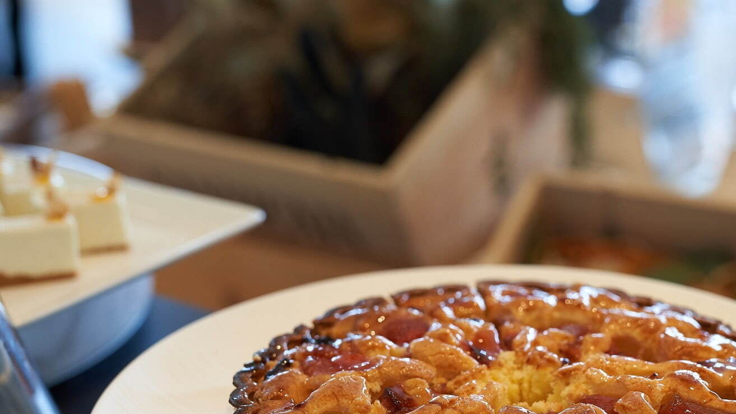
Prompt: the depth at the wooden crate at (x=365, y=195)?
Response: 1.078 m, roughly.

